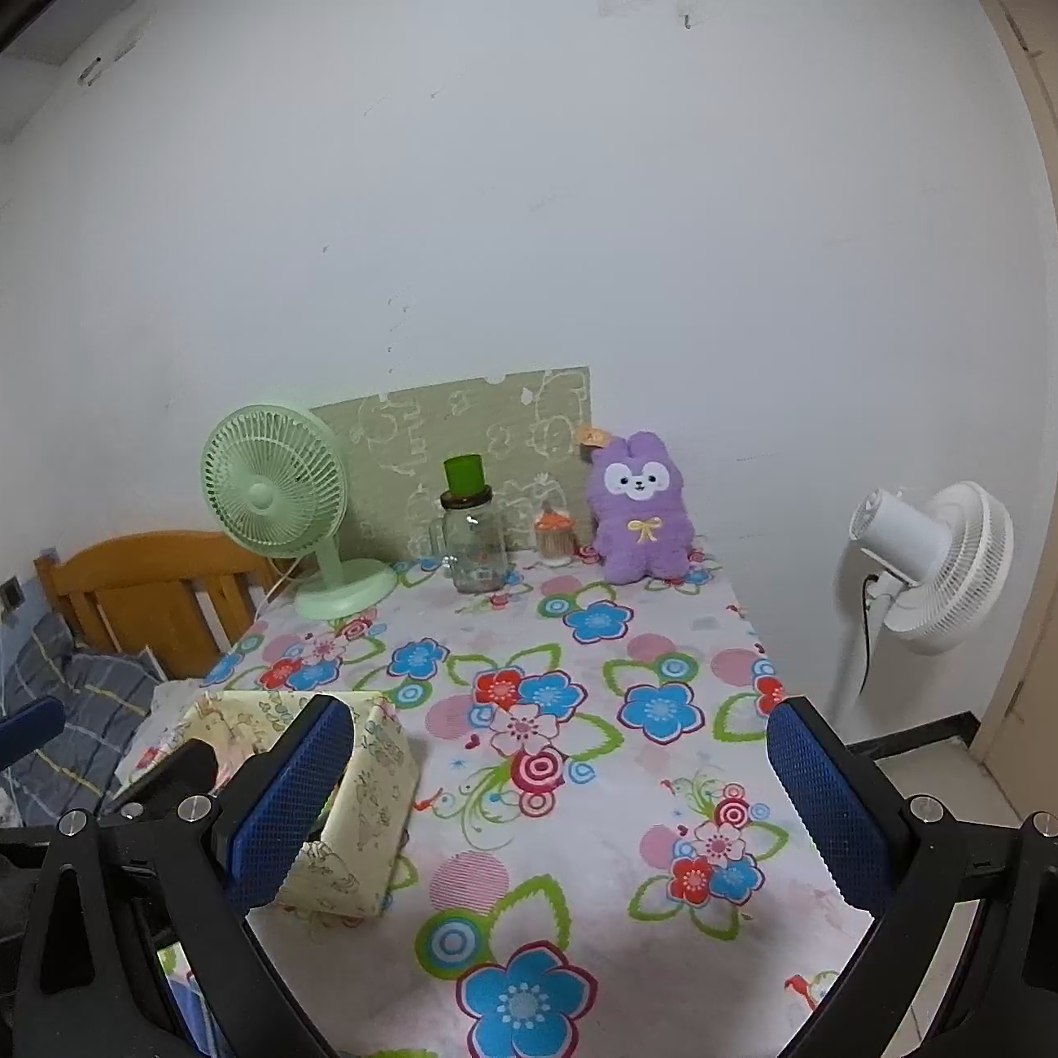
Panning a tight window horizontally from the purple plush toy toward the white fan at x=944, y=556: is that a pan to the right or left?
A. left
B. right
B

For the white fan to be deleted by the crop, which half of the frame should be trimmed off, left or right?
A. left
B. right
B

